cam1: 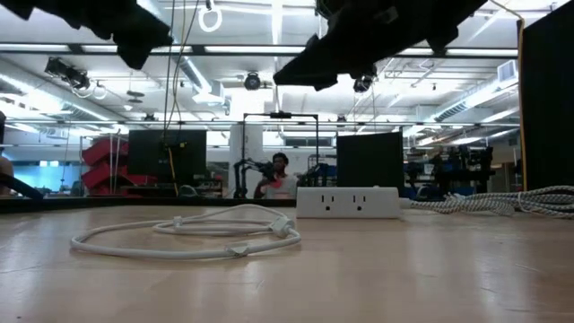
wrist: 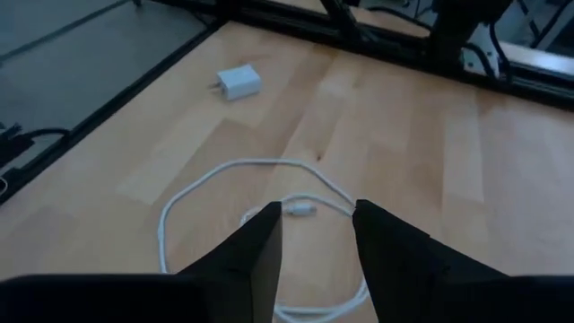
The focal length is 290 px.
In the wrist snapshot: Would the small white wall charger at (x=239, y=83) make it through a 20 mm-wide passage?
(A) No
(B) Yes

A

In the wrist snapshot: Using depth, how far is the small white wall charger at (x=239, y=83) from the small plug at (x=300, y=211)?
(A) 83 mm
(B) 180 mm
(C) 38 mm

B

